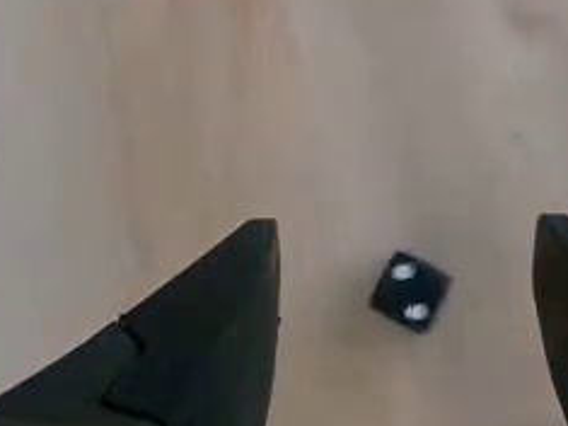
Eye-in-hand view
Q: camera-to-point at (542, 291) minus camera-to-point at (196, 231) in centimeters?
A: -8.5
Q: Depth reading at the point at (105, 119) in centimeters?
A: 19.5
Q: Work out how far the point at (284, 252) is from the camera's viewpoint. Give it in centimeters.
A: 18.4
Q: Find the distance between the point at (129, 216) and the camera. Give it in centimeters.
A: 19.1
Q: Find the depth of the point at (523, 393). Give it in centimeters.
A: 17.1
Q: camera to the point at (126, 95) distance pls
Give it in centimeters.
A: 19.5
